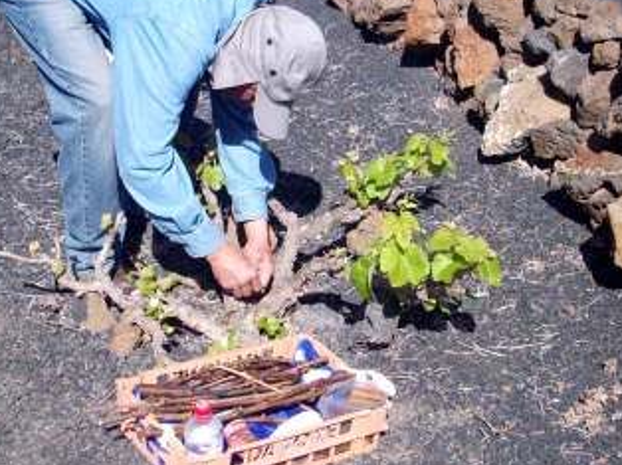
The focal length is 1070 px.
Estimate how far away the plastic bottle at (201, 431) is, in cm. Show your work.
Edge pixels: (204, 399), (204, 455)
True span ≈ 16.1 cm
Apparent span = 455 − 399 = 56 px
Distance from the camera = focal length × true span ÷ apparent span = 1070 × 16.1 ÷ 56 = 307.6 cm
